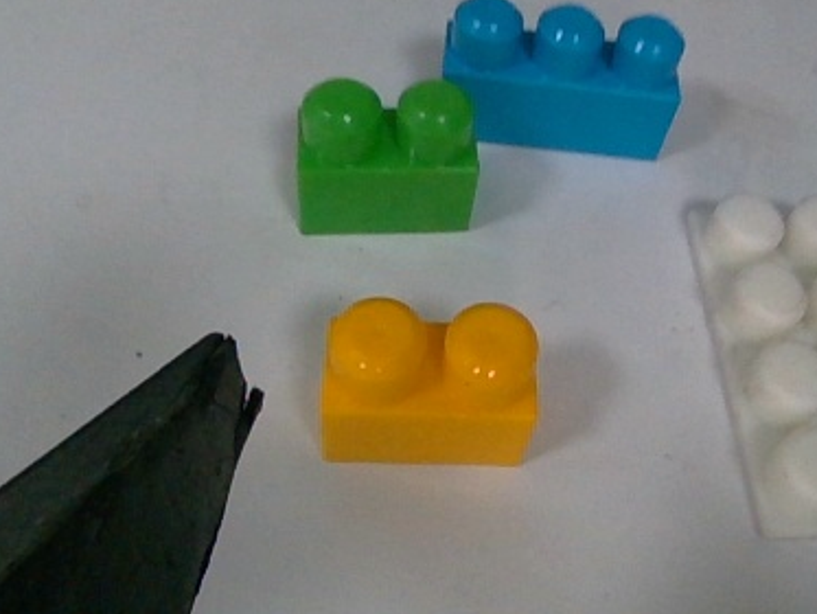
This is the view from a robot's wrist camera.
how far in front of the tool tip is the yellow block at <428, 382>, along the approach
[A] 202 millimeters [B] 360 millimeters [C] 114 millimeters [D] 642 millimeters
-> C
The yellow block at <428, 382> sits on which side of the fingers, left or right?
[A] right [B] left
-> B
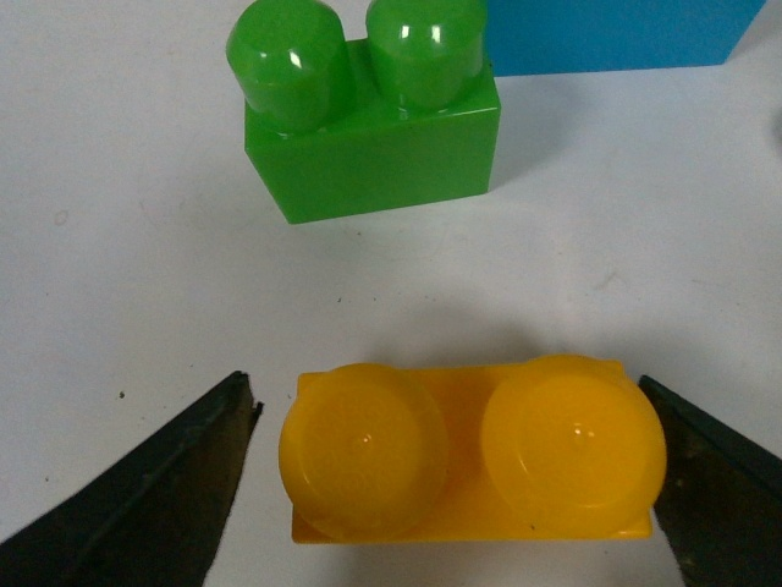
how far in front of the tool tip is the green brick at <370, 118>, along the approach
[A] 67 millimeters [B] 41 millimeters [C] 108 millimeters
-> B
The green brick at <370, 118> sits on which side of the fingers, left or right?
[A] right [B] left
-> B
